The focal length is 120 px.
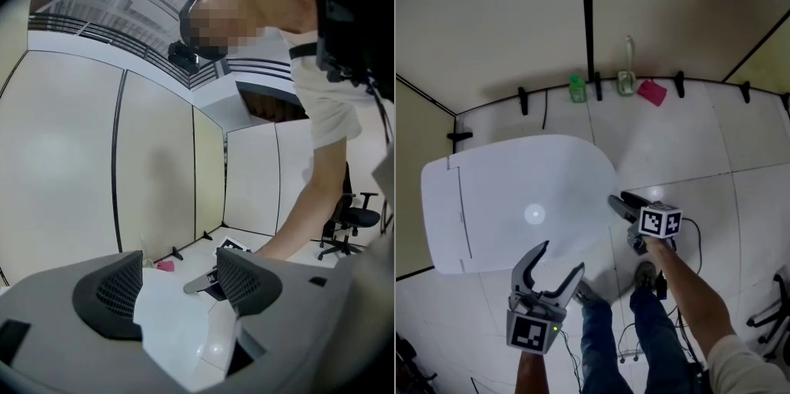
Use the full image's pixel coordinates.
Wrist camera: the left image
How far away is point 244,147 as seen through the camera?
192.7 centimetres

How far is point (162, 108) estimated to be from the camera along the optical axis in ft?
3.059

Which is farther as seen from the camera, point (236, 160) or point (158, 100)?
point (236, 160)

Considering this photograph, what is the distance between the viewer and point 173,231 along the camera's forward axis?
116.8cm

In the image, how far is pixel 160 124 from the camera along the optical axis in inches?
37.12

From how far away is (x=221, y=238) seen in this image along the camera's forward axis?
64.10 inches

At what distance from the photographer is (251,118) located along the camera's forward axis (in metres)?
2.809

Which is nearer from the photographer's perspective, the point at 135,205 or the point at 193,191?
the point at 135,205

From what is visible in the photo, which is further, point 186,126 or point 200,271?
point 186,126

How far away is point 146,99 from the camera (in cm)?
78.9

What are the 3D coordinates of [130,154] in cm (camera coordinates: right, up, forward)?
(-49.1, 32.2, 75.2)

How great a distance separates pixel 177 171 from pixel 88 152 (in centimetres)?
79.7

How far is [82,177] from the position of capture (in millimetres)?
502

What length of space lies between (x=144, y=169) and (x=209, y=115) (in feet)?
8.122

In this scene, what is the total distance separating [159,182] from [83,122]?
0.745 meters

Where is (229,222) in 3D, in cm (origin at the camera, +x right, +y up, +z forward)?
(59.7, -45.3, 209.5)

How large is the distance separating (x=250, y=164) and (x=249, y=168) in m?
0.080
